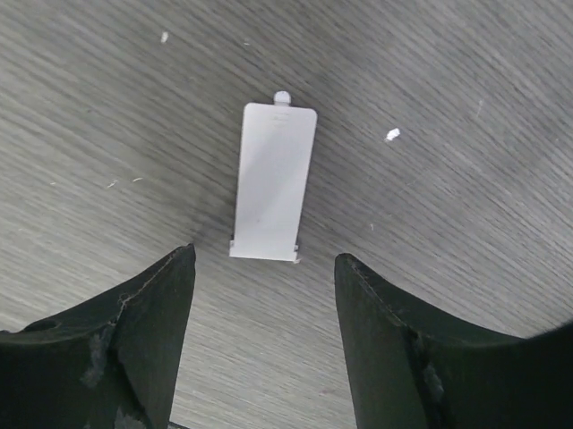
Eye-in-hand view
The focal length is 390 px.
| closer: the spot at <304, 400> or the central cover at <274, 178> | the central cover at <274, 178> |
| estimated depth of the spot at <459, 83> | 12.8 centimetres |
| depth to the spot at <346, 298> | 12.4 centimetres |
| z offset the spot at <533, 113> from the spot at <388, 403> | 5.1 centimetres |
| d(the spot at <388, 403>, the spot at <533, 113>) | 11.0 centimetres |
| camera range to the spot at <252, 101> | 12.7 centimetres |
